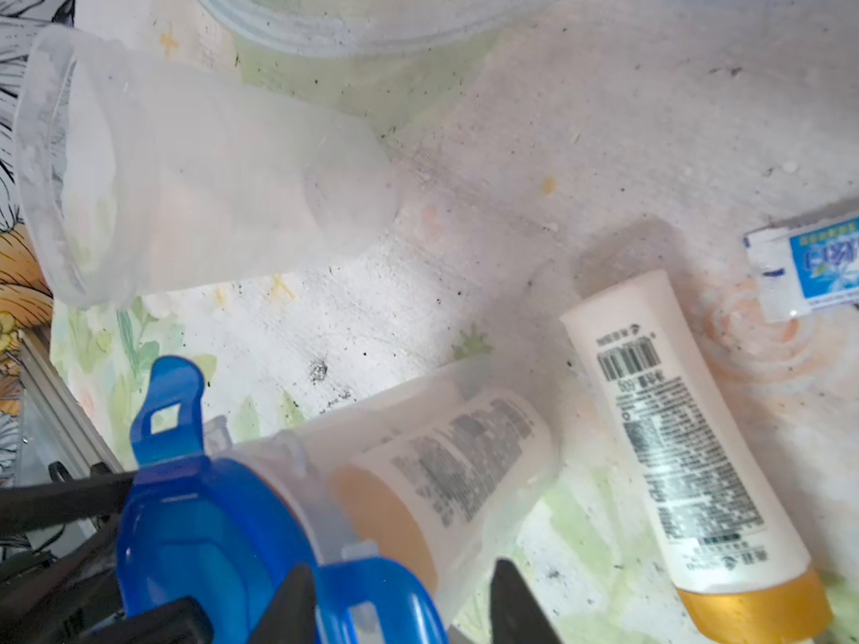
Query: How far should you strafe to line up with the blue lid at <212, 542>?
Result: left 44 mm
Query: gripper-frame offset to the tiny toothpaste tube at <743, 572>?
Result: right 112 mm / down 59 mm / forward 46 mm
